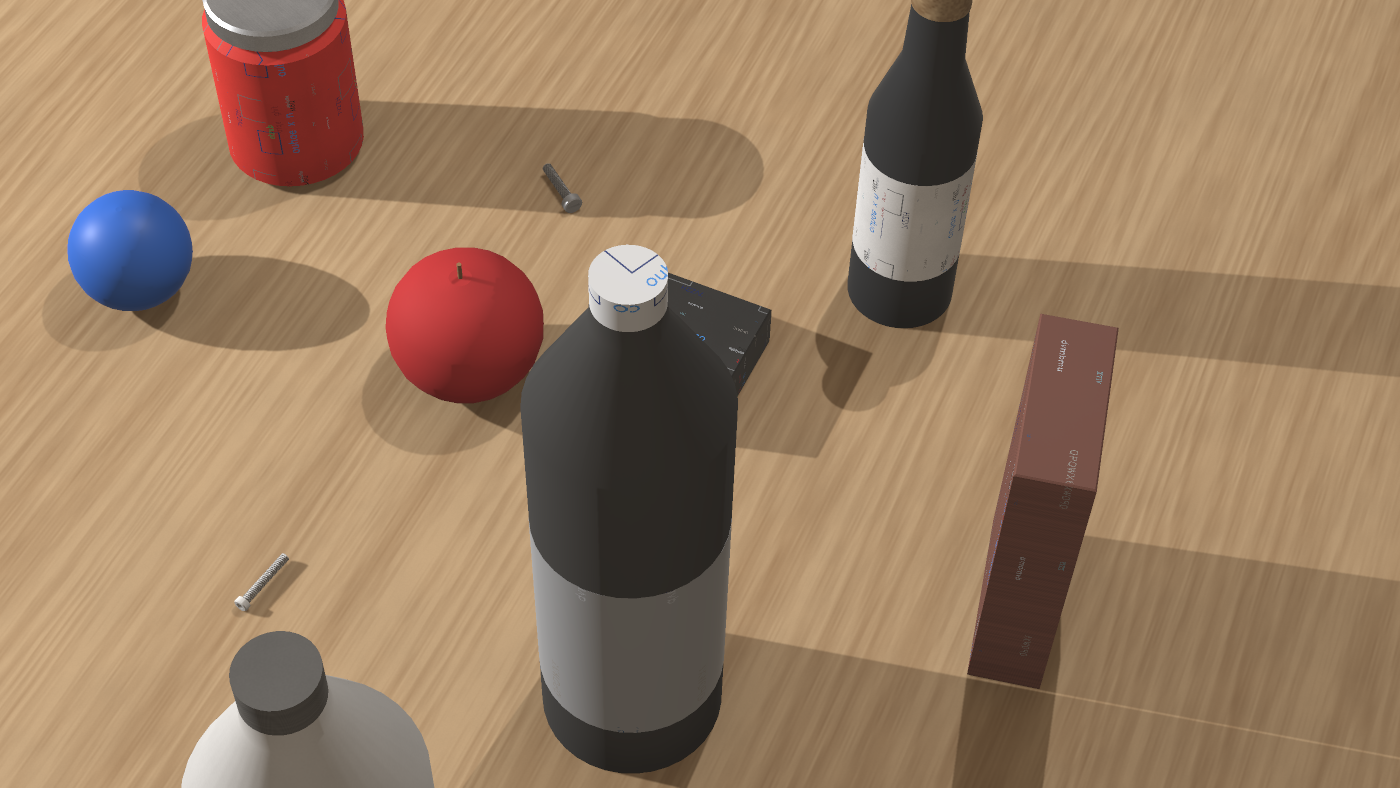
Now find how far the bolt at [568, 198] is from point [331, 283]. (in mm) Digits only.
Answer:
145
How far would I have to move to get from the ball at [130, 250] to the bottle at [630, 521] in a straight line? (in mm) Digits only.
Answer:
420
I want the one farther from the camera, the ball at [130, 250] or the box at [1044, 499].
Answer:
ball
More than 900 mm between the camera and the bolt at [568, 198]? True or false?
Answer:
true
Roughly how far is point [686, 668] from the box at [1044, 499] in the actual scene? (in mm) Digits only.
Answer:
176
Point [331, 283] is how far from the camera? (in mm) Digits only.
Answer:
1196
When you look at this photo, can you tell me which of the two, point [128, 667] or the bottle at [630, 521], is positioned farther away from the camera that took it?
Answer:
point [128, 667]
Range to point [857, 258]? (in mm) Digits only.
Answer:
1165
